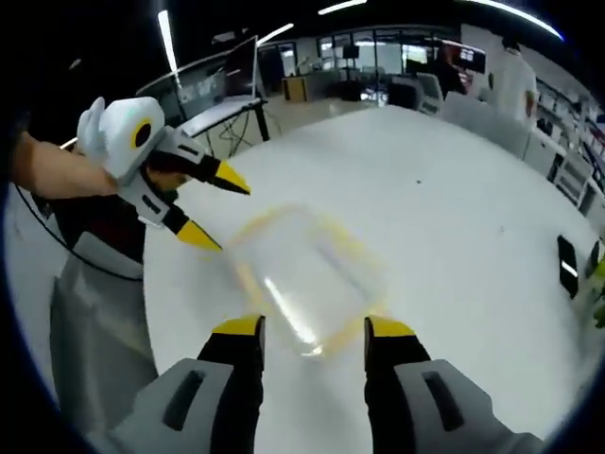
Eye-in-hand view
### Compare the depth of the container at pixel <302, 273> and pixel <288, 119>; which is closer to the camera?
The nearer one is the container at pixel <302, 273>.

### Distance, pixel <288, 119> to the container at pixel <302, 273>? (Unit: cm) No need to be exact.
I get 373 cm.

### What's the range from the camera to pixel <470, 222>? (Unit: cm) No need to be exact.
Somewhere near 28 cm.

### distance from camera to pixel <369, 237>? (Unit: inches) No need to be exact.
I'd estimate 12 in.

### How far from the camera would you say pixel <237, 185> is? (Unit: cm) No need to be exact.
It's roughly 21 cm from the lens.

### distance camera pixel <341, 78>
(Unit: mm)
Roughly 3742 mm from the viewpoint.

